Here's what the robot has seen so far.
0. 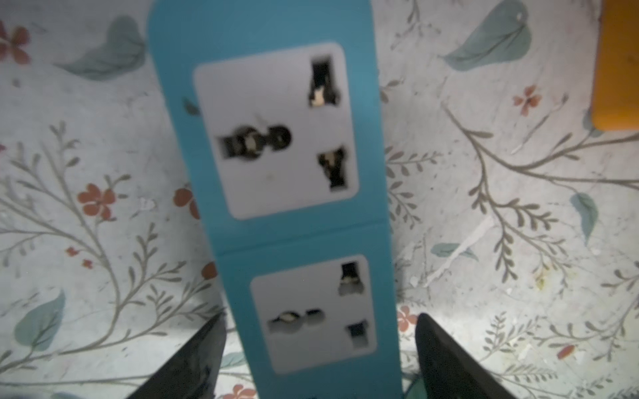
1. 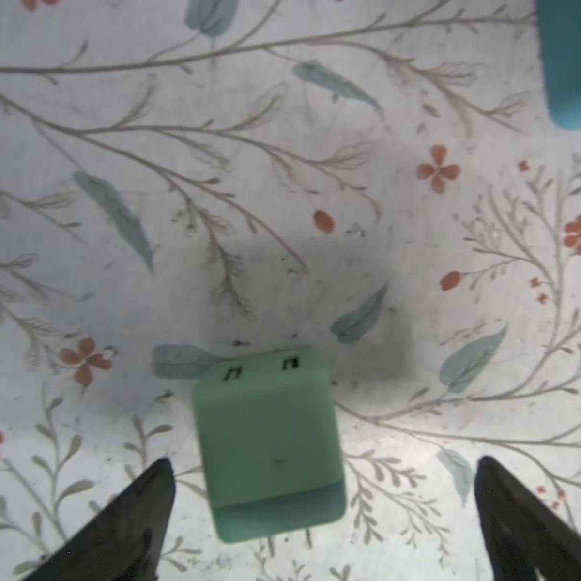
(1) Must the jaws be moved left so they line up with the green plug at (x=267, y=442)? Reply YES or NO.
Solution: YES
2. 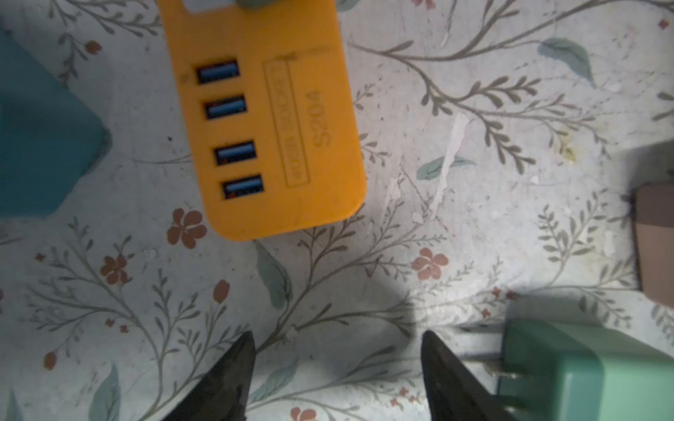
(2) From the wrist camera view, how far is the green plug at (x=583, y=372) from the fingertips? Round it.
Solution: 8 centimetres
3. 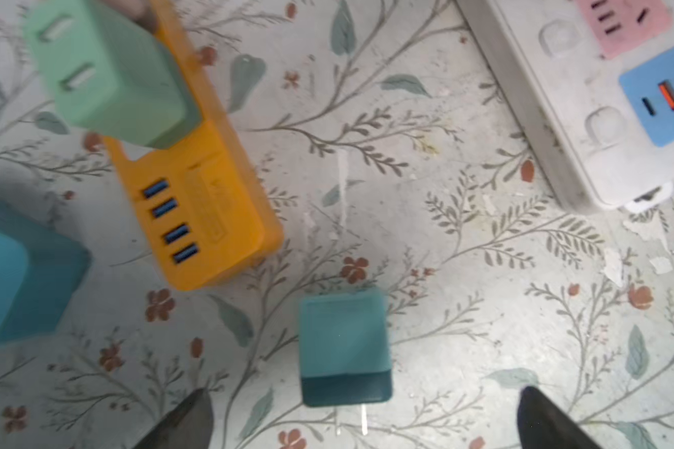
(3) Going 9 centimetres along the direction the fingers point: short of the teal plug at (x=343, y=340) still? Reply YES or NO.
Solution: NO
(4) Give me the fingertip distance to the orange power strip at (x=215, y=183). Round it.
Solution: 11 centimetres
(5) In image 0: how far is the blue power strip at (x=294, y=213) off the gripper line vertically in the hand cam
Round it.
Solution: Up: 6 centimetres
